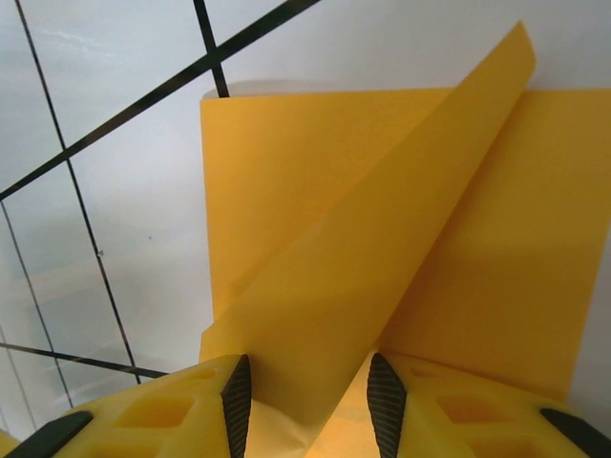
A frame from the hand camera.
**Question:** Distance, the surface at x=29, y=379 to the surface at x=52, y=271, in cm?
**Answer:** About 13.9 cm.

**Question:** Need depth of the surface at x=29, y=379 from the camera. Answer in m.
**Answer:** About 0.279 m.

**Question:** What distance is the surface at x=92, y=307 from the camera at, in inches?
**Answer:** About 7.1 in.

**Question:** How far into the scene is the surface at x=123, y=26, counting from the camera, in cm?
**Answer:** About 11.7 cm.

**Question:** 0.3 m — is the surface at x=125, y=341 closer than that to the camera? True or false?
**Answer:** True.

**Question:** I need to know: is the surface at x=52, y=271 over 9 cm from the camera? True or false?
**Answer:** True.

